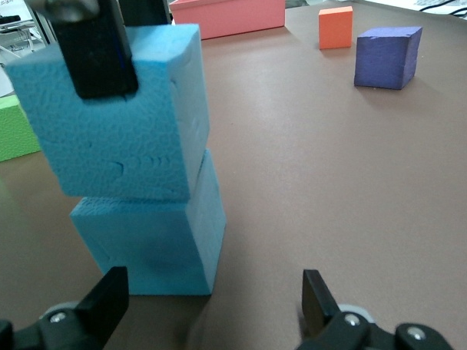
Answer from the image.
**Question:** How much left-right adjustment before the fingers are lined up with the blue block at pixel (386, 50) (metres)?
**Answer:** Probably 0.189m to the right.

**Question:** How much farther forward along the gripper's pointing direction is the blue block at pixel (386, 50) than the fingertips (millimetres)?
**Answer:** 204mm or so.

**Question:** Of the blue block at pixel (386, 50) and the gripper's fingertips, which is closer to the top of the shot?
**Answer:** The blue block at pixel (386, 50) is closer to the top edge than the gripper's fingertips.

